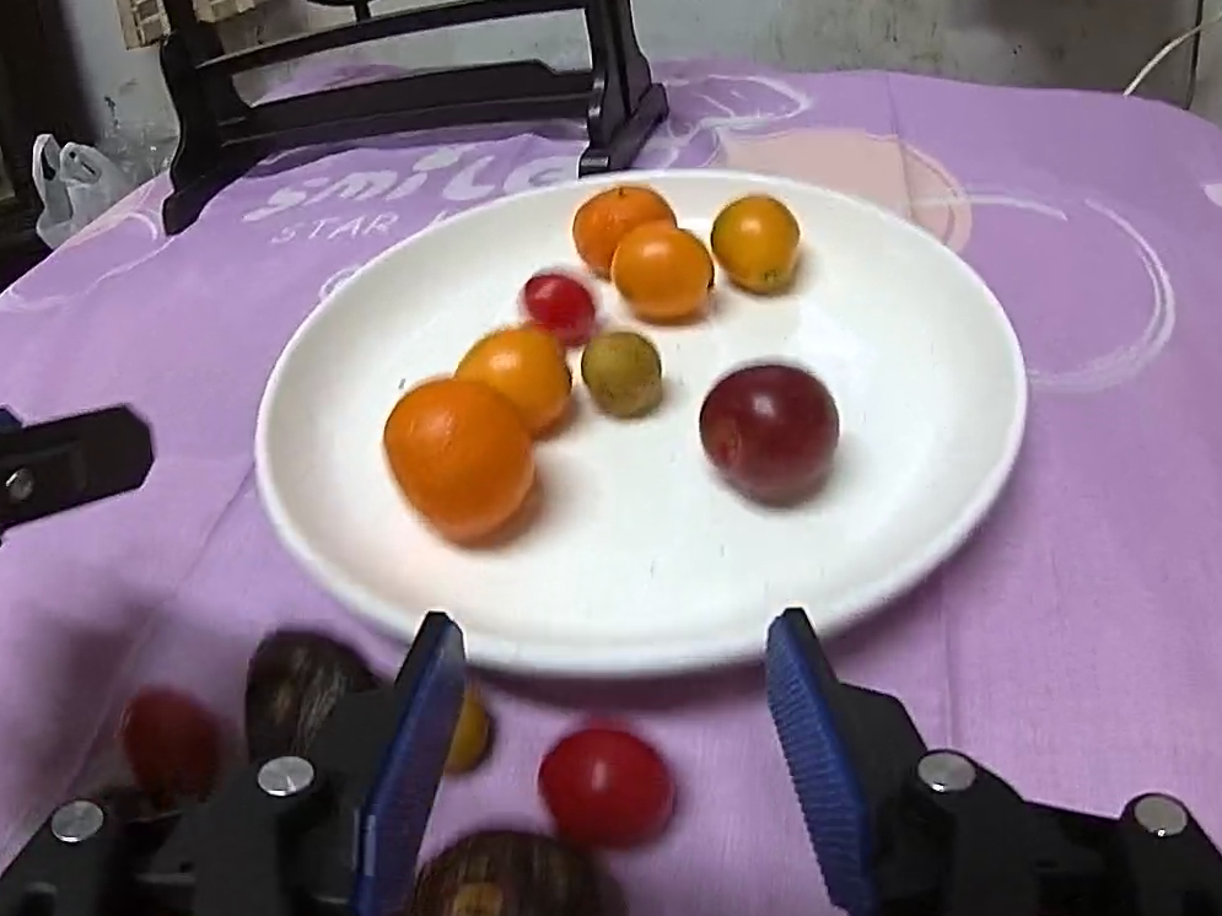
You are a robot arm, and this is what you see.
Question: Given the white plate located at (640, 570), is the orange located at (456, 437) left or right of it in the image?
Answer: left

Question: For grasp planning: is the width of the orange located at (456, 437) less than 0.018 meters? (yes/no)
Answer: no

